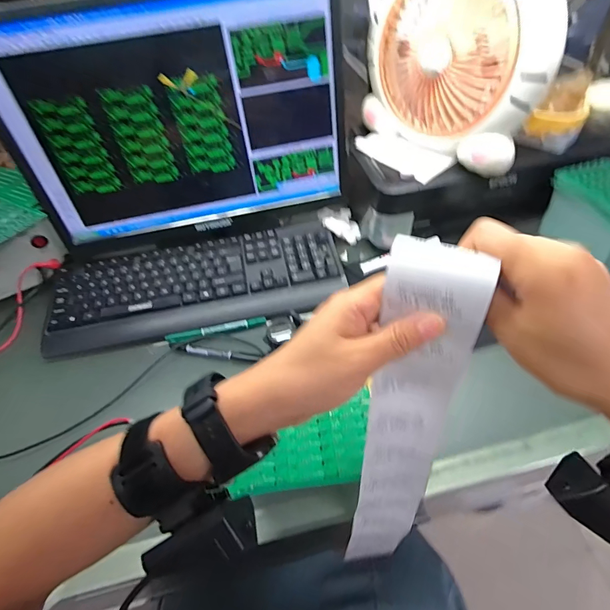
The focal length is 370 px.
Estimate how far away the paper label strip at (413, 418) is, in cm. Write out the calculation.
Endpoints: (450, 244), (359, 559)
Physical size ≈ 26.4 cm
Size in the image = √((450 - 359)² + (559 - 244)²) = 328 px
Distance from the camera = focal length · physical size / size in the image = 370 · 26.4 / 328 = 29.8 cm
